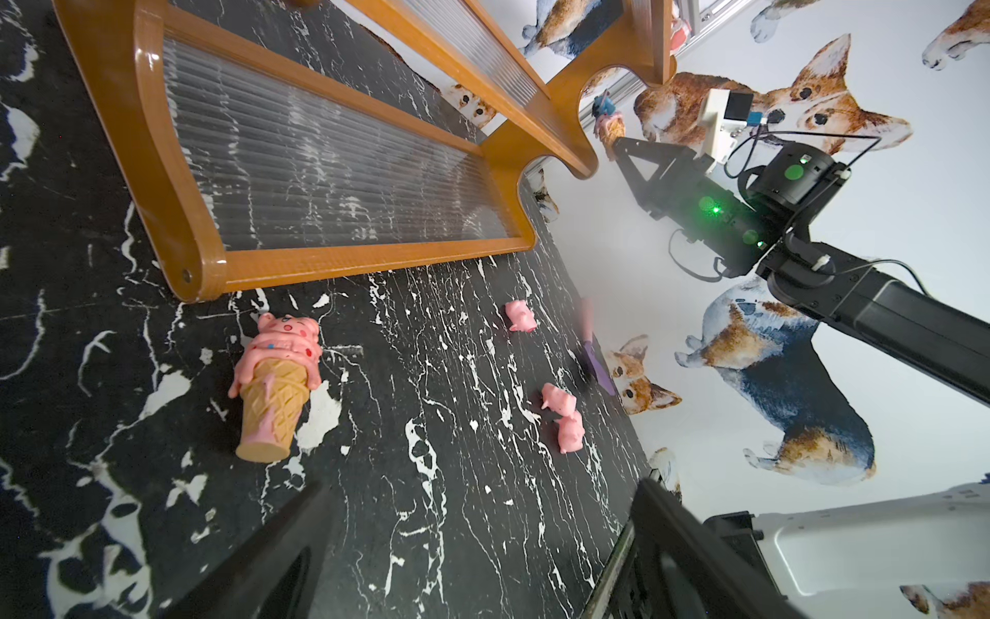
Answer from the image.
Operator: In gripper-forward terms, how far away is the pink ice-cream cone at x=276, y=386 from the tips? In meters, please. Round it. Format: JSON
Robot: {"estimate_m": 0.07}
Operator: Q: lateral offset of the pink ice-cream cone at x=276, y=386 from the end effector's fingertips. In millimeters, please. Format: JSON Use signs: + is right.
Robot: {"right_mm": -100}
